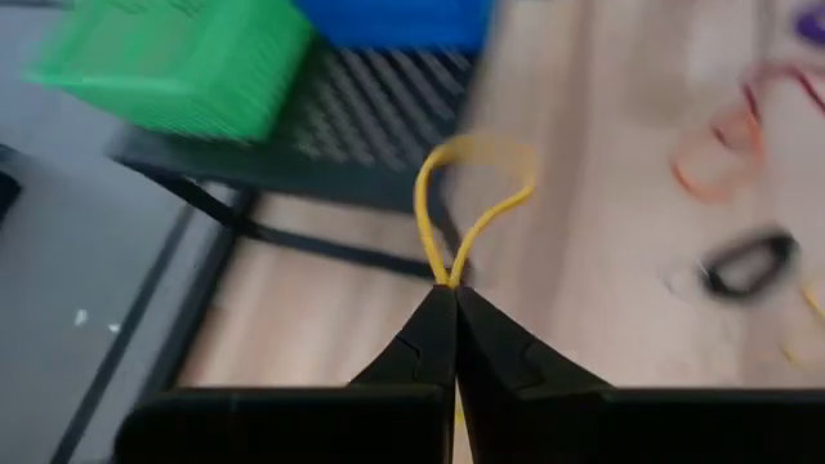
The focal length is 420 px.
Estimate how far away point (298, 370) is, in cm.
32.0
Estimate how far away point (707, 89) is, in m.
0.324
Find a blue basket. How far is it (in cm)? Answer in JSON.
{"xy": [359, 23], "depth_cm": 21.1}
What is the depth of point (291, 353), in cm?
32.6
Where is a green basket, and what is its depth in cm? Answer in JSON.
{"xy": [204, 71], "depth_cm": 17.8}
